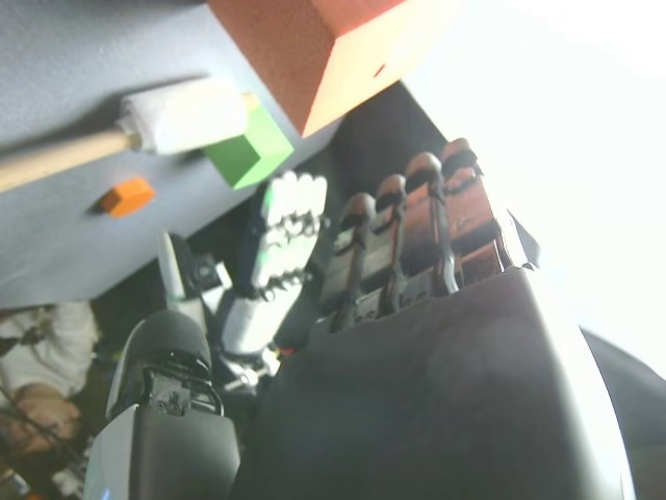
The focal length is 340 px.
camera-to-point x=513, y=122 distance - 58.6 centimetres
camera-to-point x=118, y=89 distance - 23.5 centimetres
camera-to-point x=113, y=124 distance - 26.4 centimetres
